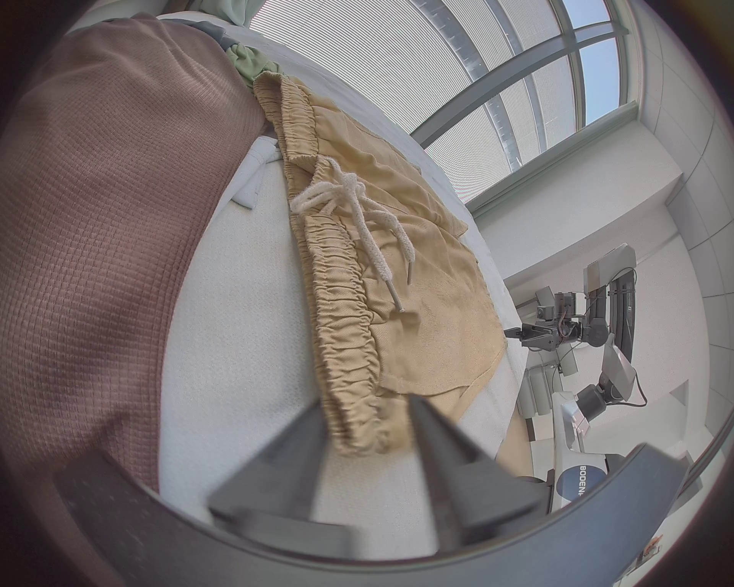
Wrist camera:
Point (535,300) appears at a camera distance of 74.8 inches.
Between point (503,198) and point (450,120), the one more in the foreground is point (450,120).
Between point (233,143) and point (259,154), the distance is 1.0 inches.
The distance of point (535,300) from point (200,317) is about 108.9 inches.
The range from the camera to point (259,154) is 4.3 inches.
